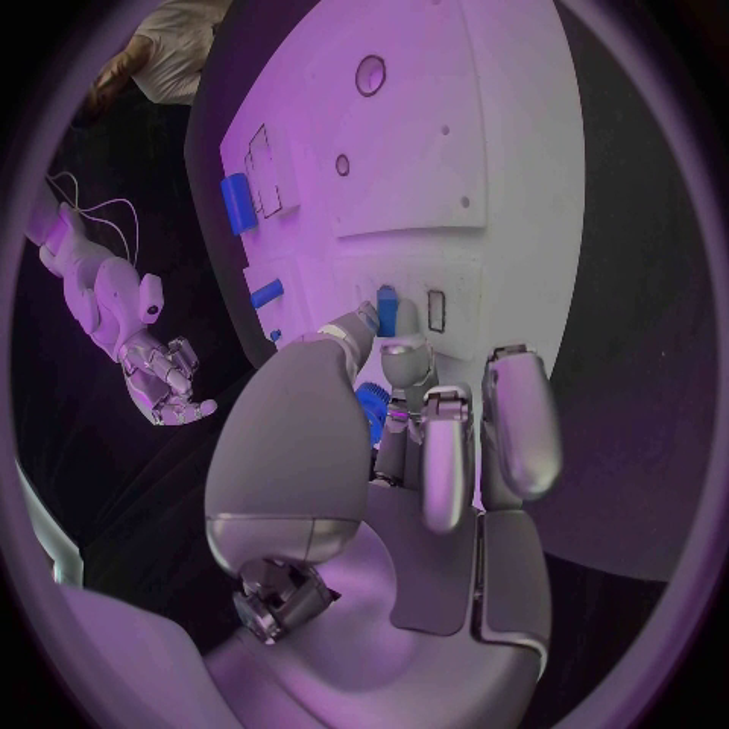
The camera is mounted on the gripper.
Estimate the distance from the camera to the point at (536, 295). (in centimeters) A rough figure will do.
9

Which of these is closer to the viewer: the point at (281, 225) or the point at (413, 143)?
point at (413, 143)

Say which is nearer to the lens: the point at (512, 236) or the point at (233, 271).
point at (512, 236)

